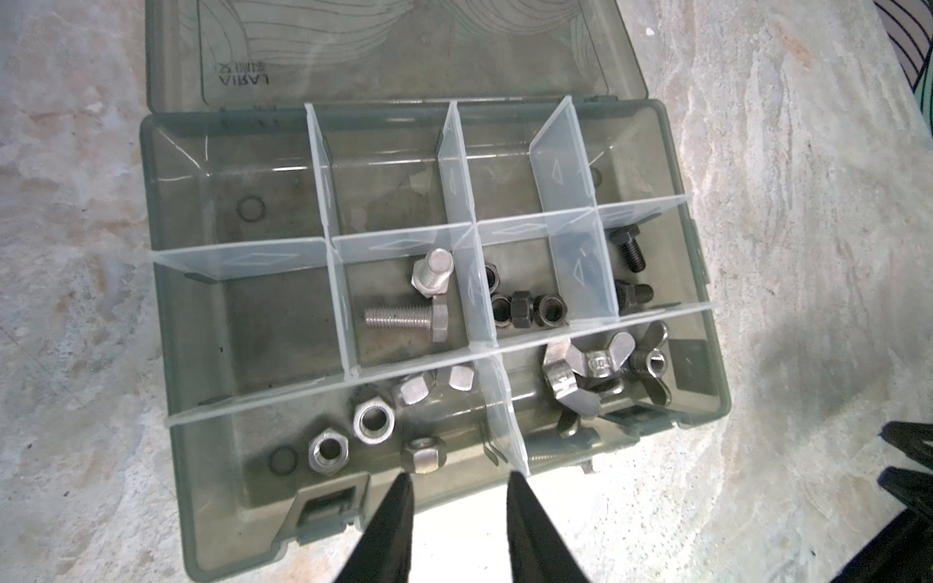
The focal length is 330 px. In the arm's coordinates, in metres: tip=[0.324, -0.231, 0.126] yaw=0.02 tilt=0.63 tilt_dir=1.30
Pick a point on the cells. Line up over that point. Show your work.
Cells: pixel (388, 166)
Spot straight below the gripper: (418, 412)
Gap right in the image ≈ -0.022 m
Gap up in the image ≈ 0.149 m
Image right, in the arm's axes = (cos(yaw), sin(yaw)) = (cos(0.02), sin(0.02)) = (1.000, 0.020)
Image up, in the arm's axes = (-sin(yaw), cos(yaw)) = (-0.020, 1.000)
Move = gap right * image right + gap up * image up = -0.022 * (1.000, 0.020) + 0.149 * (-0.020, 1.000) = (-0.025, 0.149) m
New position = tip + move = (0.324, -0.231) + (-0.025, 0.149) = (0.299, -0.082) m
Distance to move = sqrt((-0.025)^2 + 0.149^2) = 0.151 m
Lined up to begin with (within 0.02 m)? 0.151 >= 0.02, so no
